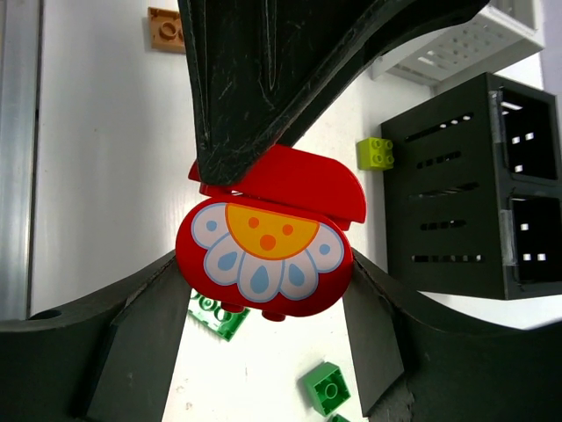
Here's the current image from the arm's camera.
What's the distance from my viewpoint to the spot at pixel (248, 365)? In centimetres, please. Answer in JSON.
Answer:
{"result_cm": 29.9}
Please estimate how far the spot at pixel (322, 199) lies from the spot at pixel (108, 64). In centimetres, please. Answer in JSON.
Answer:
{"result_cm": 24.8}
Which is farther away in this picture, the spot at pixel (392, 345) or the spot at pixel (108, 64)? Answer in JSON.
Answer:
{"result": "spot at pixel (108, 64)"}
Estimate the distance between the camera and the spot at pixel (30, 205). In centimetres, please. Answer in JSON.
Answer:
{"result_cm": 24.3}
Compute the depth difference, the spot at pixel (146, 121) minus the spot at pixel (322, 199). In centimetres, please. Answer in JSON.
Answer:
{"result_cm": 16.4}
